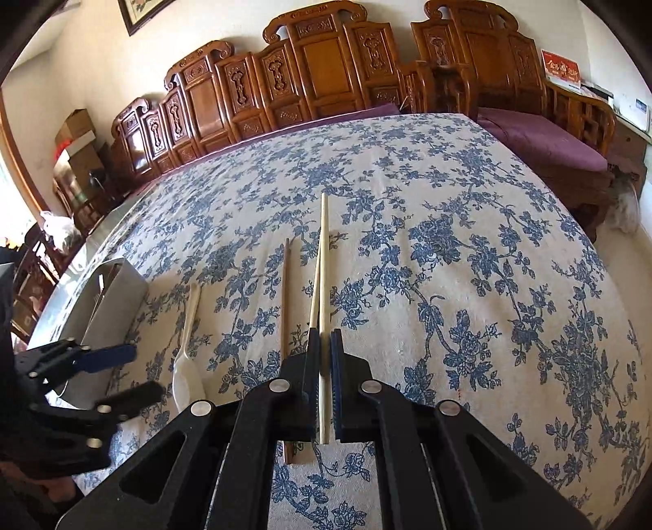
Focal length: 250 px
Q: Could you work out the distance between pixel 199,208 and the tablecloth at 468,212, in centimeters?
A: 41.8
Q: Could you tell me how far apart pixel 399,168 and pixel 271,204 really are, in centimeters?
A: 18.2
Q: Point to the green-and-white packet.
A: not found
